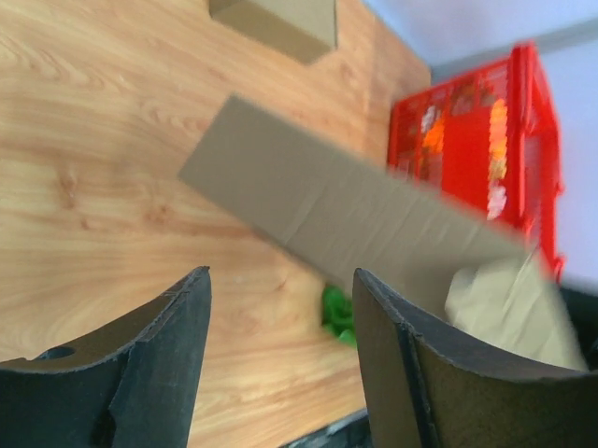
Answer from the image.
By how much should the gripper move forward to bring its tips level with the small cardboard box at (x=292, y=25)? No need to be exact. Tell me briefly. Approximately 16 inches.
